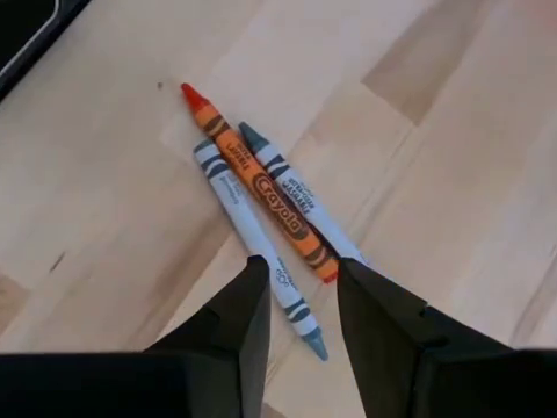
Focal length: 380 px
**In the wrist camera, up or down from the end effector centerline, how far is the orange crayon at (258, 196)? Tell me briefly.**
1.0 cm up.

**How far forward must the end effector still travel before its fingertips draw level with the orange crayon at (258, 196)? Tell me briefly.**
Estimated 3.8 cm.

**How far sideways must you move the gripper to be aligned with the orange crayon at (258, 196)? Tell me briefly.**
Maybe 1.7 cm left.

